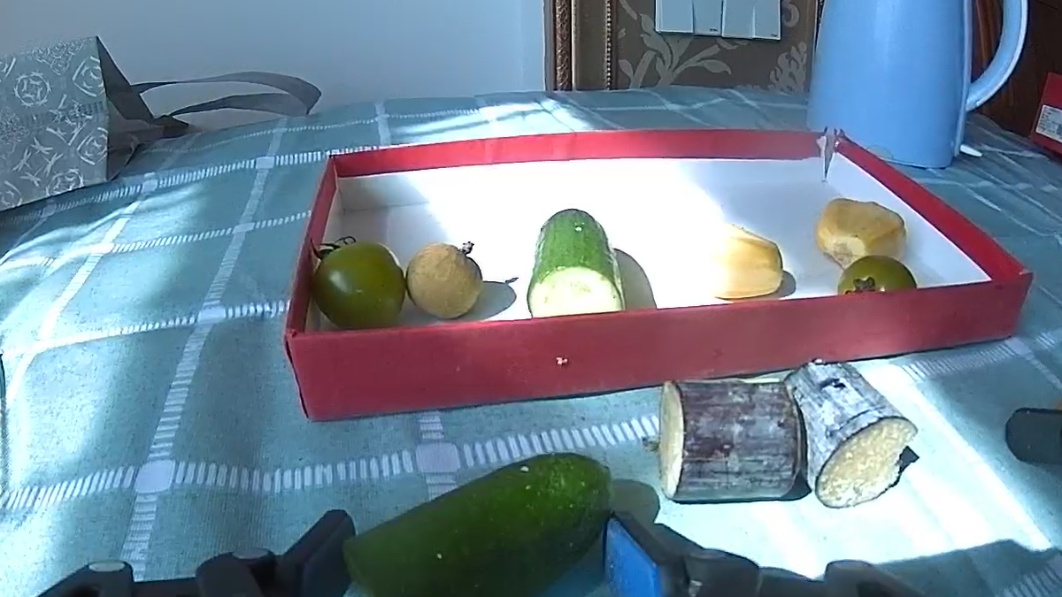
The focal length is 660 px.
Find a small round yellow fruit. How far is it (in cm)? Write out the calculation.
Location: (445, 279)
Endpoints: (406, 282), (482, 280)
Size in the image = √((482 - 406)² + (282 - 280)²) = 76 px
Physical size ≈ 2.8 cm
Depth = focal length × physical size / size in the image = 660 × 2.8 / 76 = 24.3 cm
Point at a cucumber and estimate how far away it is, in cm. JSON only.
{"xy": [445, 570], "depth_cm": 12.1}
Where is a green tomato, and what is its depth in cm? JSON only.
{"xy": [873, 274], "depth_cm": 22.5}
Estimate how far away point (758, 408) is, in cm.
16.3
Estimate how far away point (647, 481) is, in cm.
18.8
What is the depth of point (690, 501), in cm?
17.7
